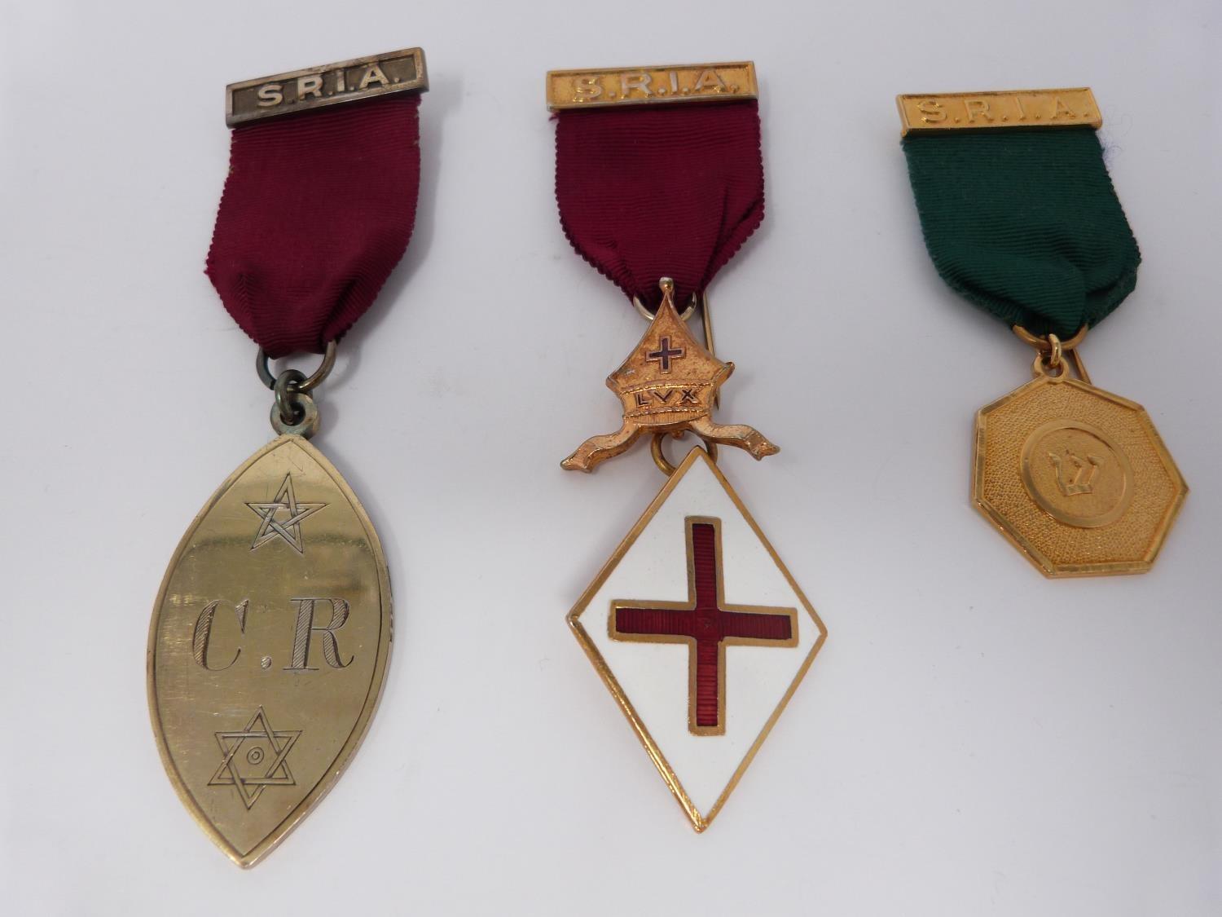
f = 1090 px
(1) how far away is the crimson ribbon at [314, 219] from the camera in this shot
Answer in centimetres.
Solution: 18.7 cm.
(2) Which of these is bigger in the real scene: the crimson ribbon at [314, 219] or the masonic medal at [288, 508]?
Solution: The masonic medal.
(3) Tell me if the oval gilt pendant at [269, 648] would slide into a 2 cm opening without touching the sides. Answer yes or no.
Solution: No.
(4) Size comparison between the oval gilt pendant at [269, 648] and the suspension loop at [305, 379], please. Which is bigger?
Solution: The oval gilt pendant.
